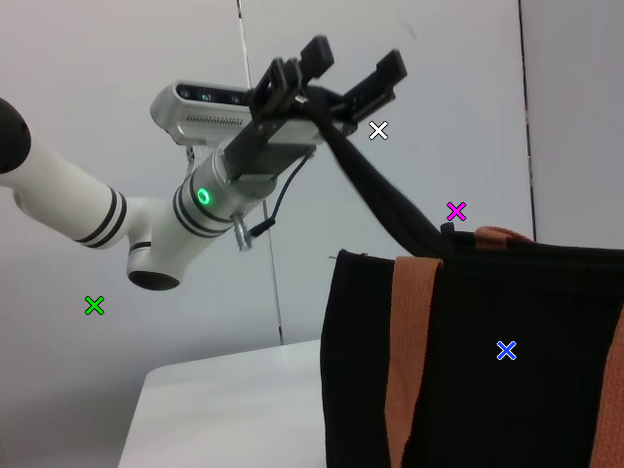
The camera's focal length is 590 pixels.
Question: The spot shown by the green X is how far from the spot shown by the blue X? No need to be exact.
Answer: 26 inches.

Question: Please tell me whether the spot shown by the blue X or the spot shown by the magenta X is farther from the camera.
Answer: The spot shown by the magenta X.

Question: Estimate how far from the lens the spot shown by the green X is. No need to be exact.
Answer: 32 inches.

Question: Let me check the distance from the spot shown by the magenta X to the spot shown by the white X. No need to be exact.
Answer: 7 inches.

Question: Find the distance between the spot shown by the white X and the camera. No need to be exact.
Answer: 33 inches.

